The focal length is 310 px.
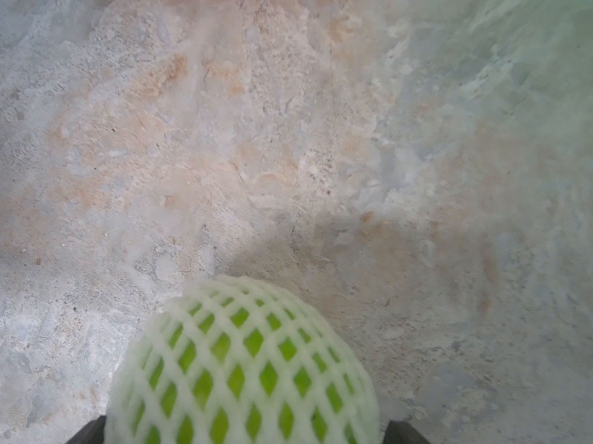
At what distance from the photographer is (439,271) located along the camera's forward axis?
138mm

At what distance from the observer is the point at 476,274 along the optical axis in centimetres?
13.7

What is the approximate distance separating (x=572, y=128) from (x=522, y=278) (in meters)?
0.06

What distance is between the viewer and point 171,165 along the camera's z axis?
0.509 feet

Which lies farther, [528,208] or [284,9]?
[284,9]

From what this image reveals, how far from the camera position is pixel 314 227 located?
0.14m

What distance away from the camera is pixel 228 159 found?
15.3cm

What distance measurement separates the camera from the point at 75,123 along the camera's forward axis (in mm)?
164

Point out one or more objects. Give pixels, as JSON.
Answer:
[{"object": "foam net", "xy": [243, 396]}]

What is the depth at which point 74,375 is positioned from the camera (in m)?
0.14

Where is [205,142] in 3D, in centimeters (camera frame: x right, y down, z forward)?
(-4.7, -3.6, 15.5)

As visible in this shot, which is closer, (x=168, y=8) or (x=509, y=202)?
(x=509, y=202)

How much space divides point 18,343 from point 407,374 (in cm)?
20.7

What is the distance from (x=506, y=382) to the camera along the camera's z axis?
0.429 ft

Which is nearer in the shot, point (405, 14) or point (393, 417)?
point (393, 417)

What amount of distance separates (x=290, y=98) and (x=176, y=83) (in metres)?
0.06

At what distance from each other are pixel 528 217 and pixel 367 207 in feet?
0.20

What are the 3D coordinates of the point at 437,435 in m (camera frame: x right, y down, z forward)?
(0.057, 0.082, 0.130)
